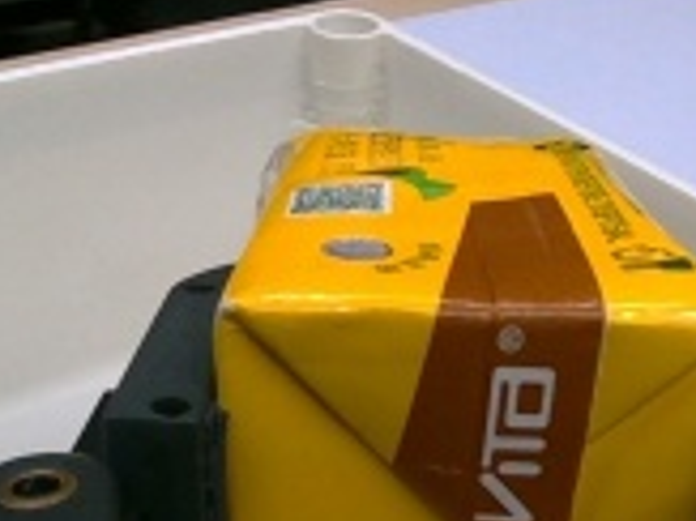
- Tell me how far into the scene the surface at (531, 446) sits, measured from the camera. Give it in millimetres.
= 75
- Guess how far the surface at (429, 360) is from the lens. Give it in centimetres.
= 7.3
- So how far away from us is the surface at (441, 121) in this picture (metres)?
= 0.215
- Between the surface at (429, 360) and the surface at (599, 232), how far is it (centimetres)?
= 2.5
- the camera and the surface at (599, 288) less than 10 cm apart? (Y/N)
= Y
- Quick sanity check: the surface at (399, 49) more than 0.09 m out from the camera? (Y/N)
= Y
